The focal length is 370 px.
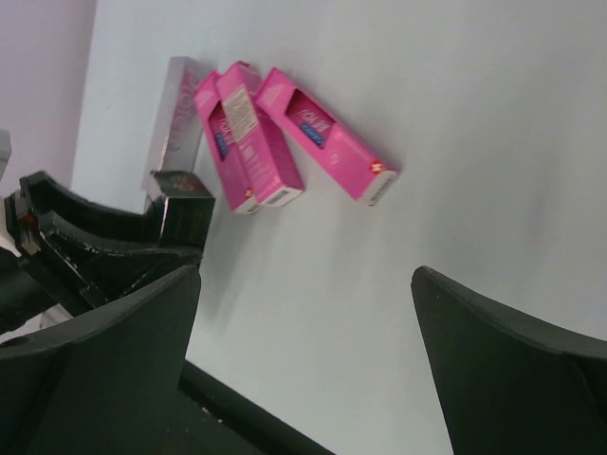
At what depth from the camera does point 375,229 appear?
1.048ft

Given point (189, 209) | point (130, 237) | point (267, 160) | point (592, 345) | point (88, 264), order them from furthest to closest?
point (267, 160), point (130, 237), point (189, 209), point (88, 264), point (592, 345)

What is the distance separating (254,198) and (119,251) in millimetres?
143

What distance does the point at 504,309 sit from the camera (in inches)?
3.76

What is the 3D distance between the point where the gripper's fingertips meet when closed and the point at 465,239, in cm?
17.3

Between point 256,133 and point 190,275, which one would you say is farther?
point 256,133

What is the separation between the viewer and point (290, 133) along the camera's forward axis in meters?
0.342

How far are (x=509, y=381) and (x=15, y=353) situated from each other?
94mm

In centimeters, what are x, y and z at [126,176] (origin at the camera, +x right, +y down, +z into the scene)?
(-28.3, -8.3, 57.7)

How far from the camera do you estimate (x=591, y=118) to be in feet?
0.769

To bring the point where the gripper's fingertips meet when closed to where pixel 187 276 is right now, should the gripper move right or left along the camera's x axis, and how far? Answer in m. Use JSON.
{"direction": "left", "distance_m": 0.043}

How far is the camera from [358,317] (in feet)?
1.062

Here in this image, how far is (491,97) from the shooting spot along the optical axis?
270 millimetres

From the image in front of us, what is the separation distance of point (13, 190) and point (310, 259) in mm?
622

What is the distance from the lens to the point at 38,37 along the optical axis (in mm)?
652

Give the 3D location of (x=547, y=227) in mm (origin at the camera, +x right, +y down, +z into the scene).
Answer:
(160, -2, 245)

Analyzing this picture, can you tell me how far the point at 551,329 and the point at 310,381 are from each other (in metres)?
0.298

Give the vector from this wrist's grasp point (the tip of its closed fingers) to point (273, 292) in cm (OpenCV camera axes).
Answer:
(-3.4, 4.8, 23.4)

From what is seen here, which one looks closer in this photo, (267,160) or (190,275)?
(190,275)

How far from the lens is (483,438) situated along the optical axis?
0.294ft

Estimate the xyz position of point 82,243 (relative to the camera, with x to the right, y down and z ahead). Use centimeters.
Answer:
(-14.8, 0.9, 24.2)

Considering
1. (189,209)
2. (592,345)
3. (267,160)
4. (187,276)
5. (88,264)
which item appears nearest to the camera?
(592,345)

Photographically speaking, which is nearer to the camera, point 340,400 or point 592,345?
point 592,345

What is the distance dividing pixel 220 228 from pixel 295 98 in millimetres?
177

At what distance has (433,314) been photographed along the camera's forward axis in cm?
12.4

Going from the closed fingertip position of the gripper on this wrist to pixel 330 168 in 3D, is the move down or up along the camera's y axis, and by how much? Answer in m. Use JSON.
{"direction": "up", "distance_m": 0.069}

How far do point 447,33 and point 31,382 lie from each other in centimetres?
33.3
